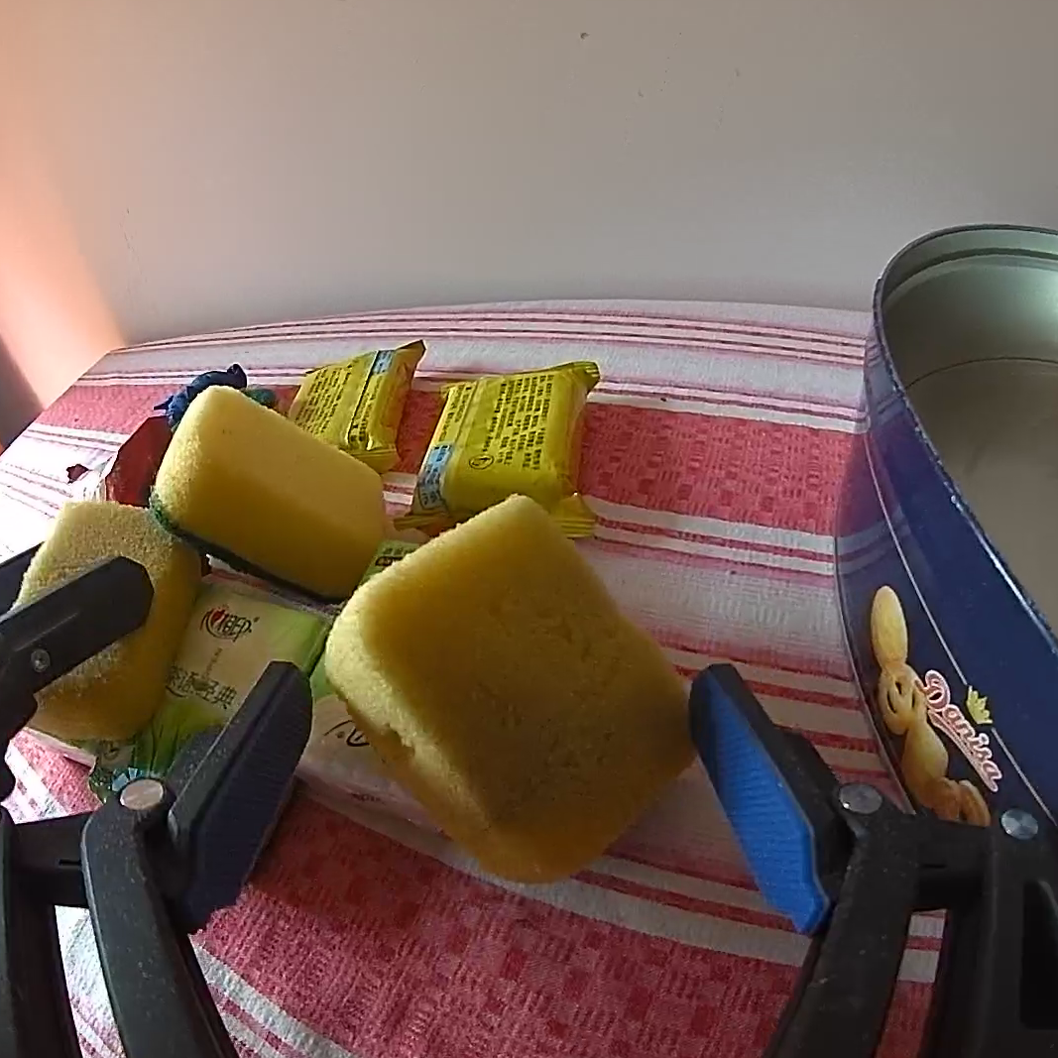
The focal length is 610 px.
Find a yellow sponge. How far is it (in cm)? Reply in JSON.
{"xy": [488, 665], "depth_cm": 9.8}
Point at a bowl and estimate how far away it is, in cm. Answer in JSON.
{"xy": [984, 558], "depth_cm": 7.2}
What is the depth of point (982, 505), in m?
0.150
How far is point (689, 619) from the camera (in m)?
0.155
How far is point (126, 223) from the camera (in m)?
0.385
